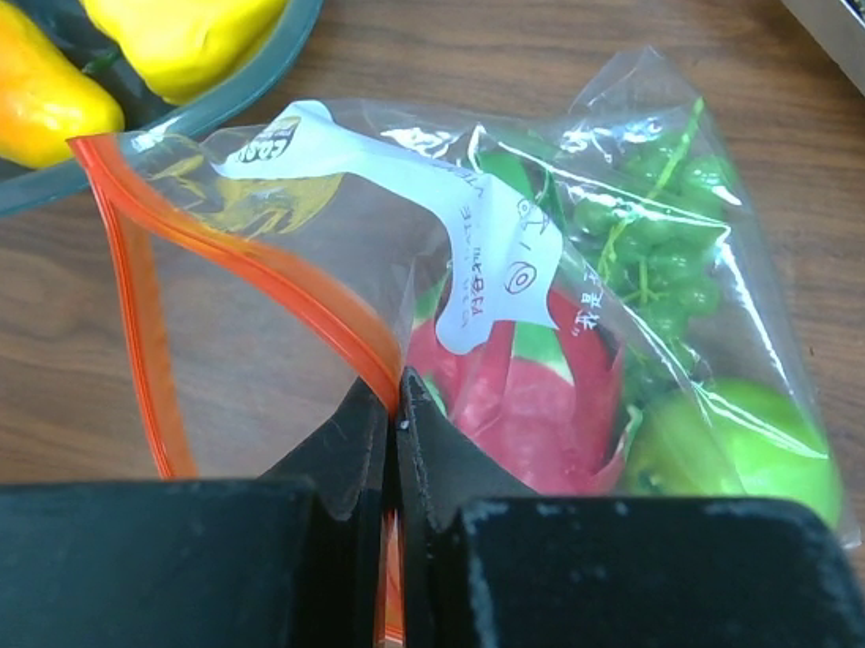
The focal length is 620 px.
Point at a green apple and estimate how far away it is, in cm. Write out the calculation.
Pixel: (734, 439)
Edges: (640, 428), (834, 461)
Size in pixels = √((834 - 640)² + (461 - 428)²) = 197 px
Physical size ≈ 7.4 cm
Distance from the camera = focal length · physical size / size in pixels = 620 · 7.4 / 197 = 23.3 cm
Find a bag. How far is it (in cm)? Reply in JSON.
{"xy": [569, 273], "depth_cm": 23.0}
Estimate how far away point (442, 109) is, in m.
0.31
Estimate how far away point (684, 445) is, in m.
0.23
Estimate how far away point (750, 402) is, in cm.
24.2
